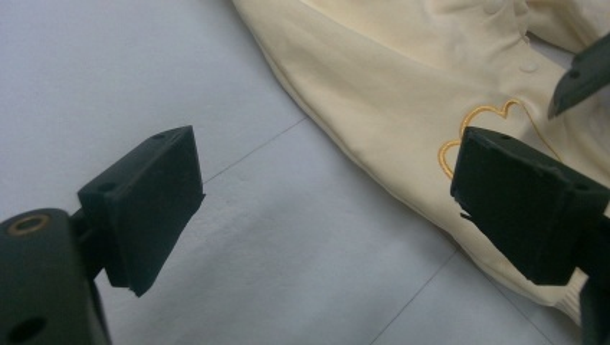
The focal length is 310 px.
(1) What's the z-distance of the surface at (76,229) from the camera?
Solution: 65 mm
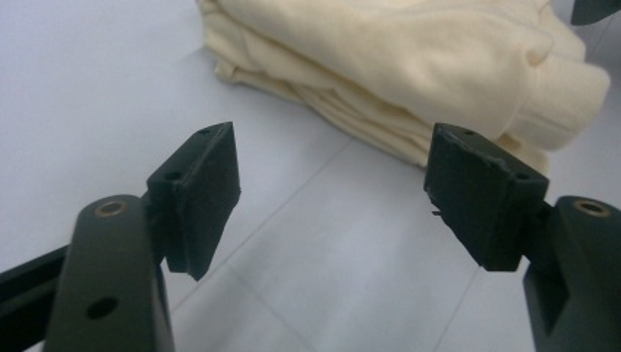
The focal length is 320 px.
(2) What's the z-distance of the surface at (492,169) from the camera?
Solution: 81 mm
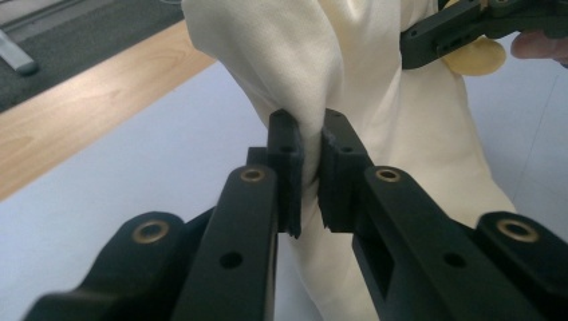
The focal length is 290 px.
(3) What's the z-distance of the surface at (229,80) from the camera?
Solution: 285 mm
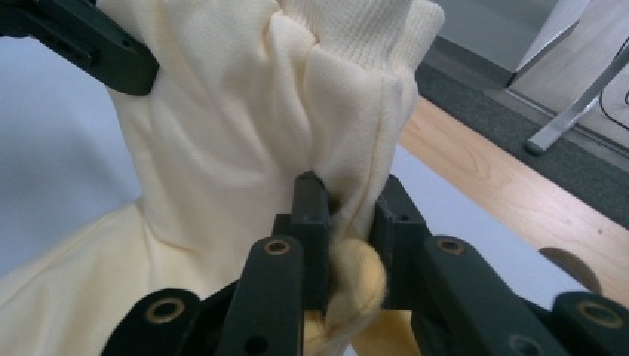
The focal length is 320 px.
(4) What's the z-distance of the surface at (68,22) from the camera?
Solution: 114 mm
